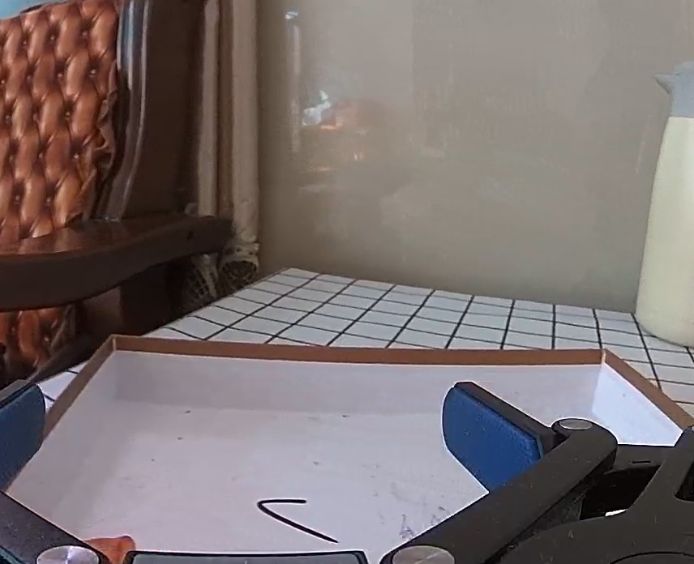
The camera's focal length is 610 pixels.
### Checking: how far is pixel 691,26 from pixel 78,533? Use mm.
755 mm.

### how far away is pixel 79,104 from the camera in this shot
Use mm.
644 mm.

### In this picture, how far from the camera is pixel 691,26? Use mm.
586 mm.

### What is the depth value of pixel 428,410? Use mm.
393 mm.

### What distance is pixel 78,533 from the camera at? Use mm.
246 mm.

### Let me know the depth of pixel 610,2. Use mm.
614 mm.

### In three-dimensional space, how far apart are pixel 107,517 and pixel 610,2? Use mm.
708 mm.

### Estimate the camera's range to pixel 107,517. Use mm.
262 mm.

